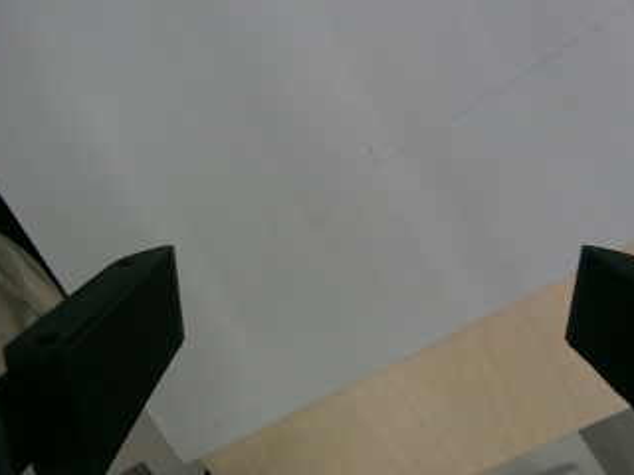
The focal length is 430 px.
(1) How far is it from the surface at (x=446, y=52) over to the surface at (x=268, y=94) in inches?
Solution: 4.8 in
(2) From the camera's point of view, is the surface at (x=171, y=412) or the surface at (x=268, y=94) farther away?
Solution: the surface at (x=171, y=412)
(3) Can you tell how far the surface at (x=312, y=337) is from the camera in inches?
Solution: 12.5 in
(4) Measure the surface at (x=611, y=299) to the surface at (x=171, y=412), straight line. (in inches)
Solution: 13.3 in
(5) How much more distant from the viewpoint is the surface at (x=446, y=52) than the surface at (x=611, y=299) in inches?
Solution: 7.6 in
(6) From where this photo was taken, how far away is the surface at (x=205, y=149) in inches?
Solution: 12.1 in
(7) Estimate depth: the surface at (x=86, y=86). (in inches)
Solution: 12.4 in
